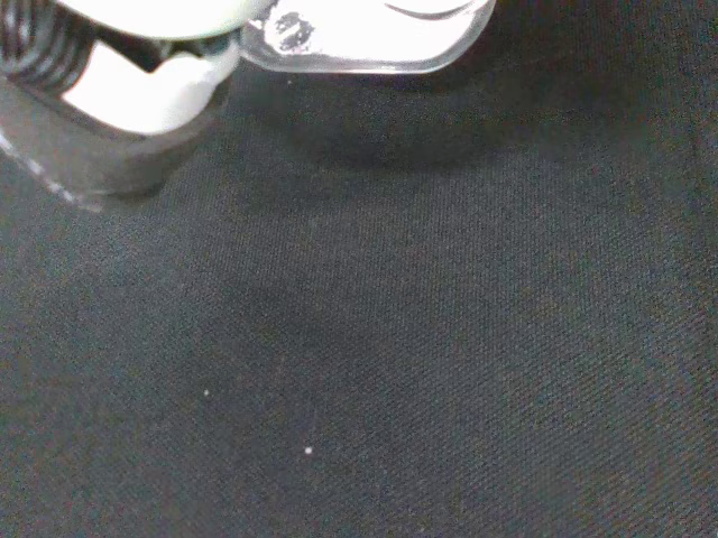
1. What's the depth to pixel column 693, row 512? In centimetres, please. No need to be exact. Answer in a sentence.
The camera is separated from pixel column 693, row 512 by 11 cm.
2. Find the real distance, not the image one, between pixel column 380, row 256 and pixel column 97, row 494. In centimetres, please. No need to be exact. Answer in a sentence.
Between pixel column 380, row 256 and pixel column 97, row 494, the distance is 7 cm.
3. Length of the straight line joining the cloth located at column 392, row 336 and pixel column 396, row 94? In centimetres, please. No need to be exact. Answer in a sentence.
The distance from the cloth located at column 392, row 336 to pixel column 396, row 94 is 5 cm.
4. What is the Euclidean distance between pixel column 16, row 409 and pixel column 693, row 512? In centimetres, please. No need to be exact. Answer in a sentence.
Pixel column 693, row 512 lies at a distance from pixel column 16, row 409 of about 12 cm.
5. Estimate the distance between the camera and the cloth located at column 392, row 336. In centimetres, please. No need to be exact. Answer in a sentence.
From the viewpoint of this photo, the cloth located at column 392, row 336 is 12 cm away.
